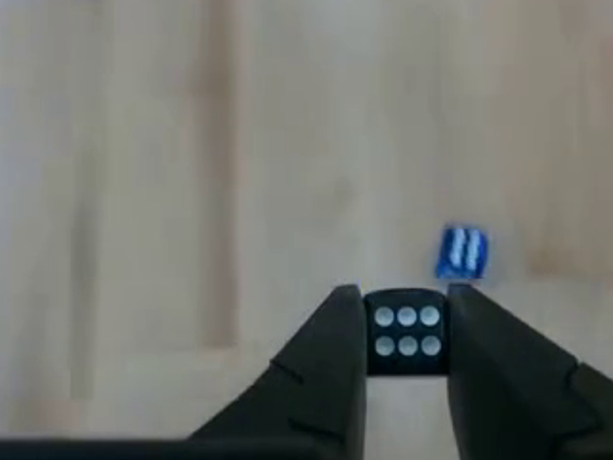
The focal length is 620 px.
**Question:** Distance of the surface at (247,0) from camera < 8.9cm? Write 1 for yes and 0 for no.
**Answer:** 0

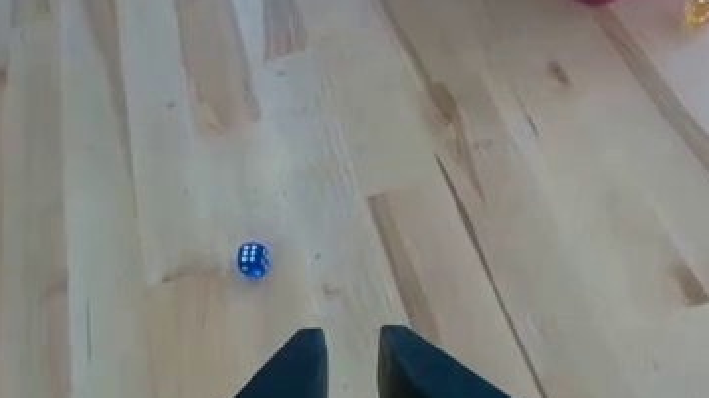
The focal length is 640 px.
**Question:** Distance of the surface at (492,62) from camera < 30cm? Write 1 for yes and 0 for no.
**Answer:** 0

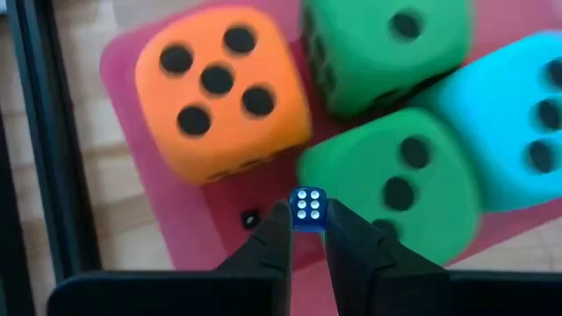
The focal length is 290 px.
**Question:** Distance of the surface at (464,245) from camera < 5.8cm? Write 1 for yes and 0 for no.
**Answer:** 0

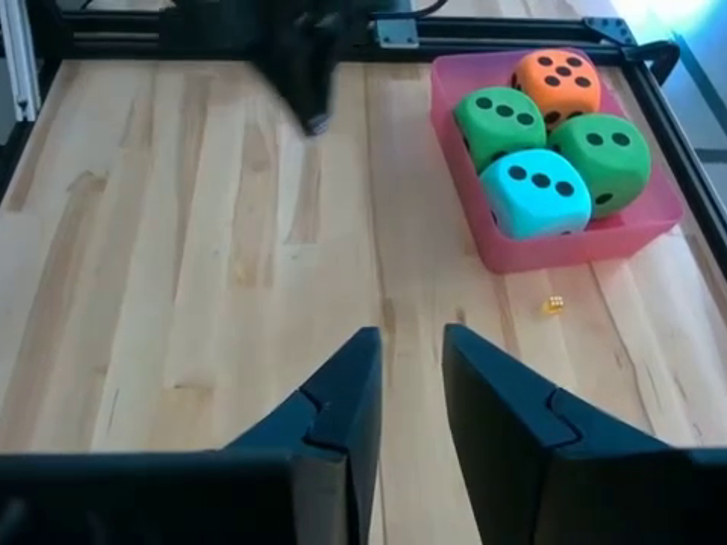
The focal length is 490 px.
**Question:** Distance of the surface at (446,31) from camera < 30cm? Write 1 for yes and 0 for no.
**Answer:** 0

